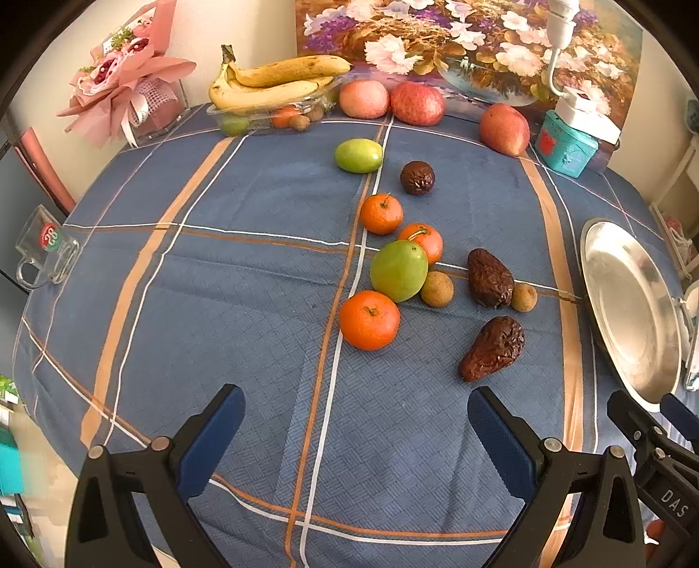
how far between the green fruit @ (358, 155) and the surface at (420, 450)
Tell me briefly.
Around 25.9 cm.
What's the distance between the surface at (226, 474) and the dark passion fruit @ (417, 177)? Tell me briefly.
Estimated: 28.7 cm.
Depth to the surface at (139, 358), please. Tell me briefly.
About 17.6 cm.
